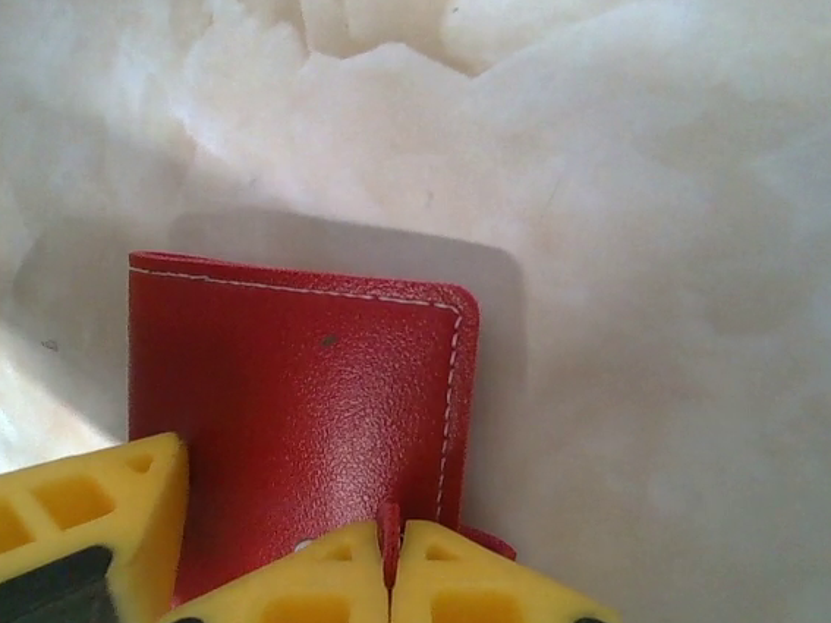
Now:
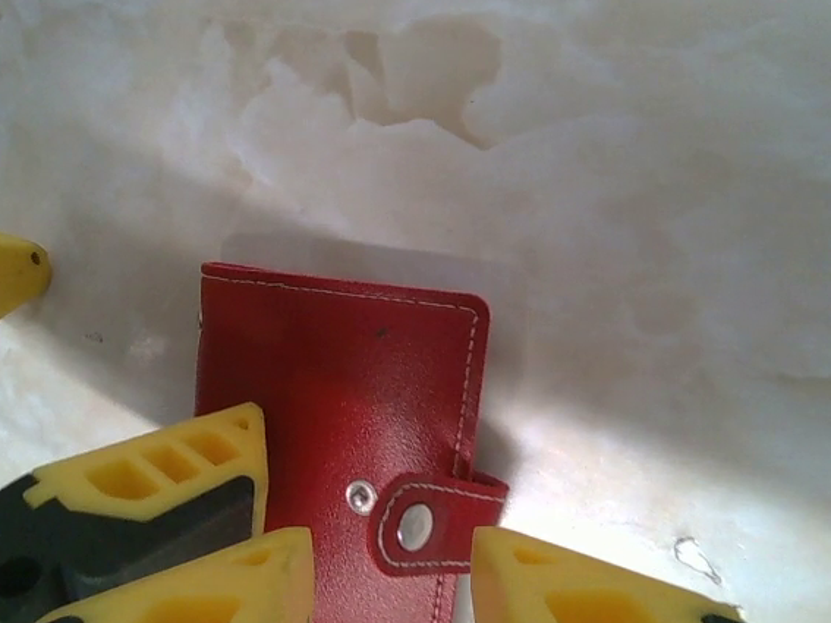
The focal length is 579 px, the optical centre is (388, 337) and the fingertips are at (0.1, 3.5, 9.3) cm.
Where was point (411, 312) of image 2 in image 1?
[370, 312]
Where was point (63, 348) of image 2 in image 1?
[25, 355]
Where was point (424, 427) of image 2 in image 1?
[391, 471]
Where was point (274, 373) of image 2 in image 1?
[207, 392]
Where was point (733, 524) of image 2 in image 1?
out of view
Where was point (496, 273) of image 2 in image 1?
[494, 252]
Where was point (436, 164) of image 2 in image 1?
[410, 105]
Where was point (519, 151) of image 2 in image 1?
[522, 73]
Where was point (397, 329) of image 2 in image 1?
[354, 334]
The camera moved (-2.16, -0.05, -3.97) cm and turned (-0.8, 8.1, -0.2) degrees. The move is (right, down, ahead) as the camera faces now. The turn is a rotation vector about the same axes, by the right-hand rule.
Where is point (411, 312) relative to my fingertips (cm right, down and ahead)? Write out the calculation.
In image 1: (370, 312)
Lens distortion: small
Corrected for the turn = (370, 312) rotated by (0.8, -8.1, 0.2) degrees = (287, 303)
Disparity in x = 287 - 411 = -124 px
Pixels from centre = 287 - 388 = -101 px
Depth = (focal length × move right - pixels from centre × move ahead) / disparity = (579 × (-2.16) - (-101) × (-3.97)) / (-124) = (-1250.64 - 400.97) / (-124) = -1651.61 / (-124) = 13.3 cm
Right of the camera = (x - centre x) × depth / focal length = (411 - 388) × 13.3 / 579 = 0.5 cm
Down from the camera = (y - centre y) × depth / focal length = (312 - 337) × 13.3 / 579 = -0.6 cm
From the fingertips = (right, down, depth) - fingertips = (0.5, -0.6, 13.3) - (0.1, 3.5, 9.3) = (0.4, -4.1, 4.0) cm
Is that point where the fingertips would close? no
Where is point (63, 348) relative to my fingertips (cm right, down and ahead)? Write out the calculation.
In image 1: (25, 355)
Lens distortion: small
Corrected for the turn = (25, 355) rotated by (0.8, -8.1, 0.2) degrees = (-101, 347)
Disparity in x = -101 - 63 = -164 px
Pixels from centre = -101 - 388 = -489 px
Depth = (focal length × move right - pixels from centre × move ahead) / disparity = (579 × (-2.16) - (-489) × (-3.97)) / (-164) = (-1250.64 - 1941.33) / (-164) = -3191.97 / (-164) = 19.5 cm
Right of the camera ≈ -11.1 cm
Down from the camera ≈ 0.4 cm
From the fingertips = (right, down, depth) - fingertips = (-11.1, 0.4, 19.5) - (0.1, 3.5, 9.3) = (-11.2, -3.1, 10.2) cm
Is that point where the fingertips would close? no
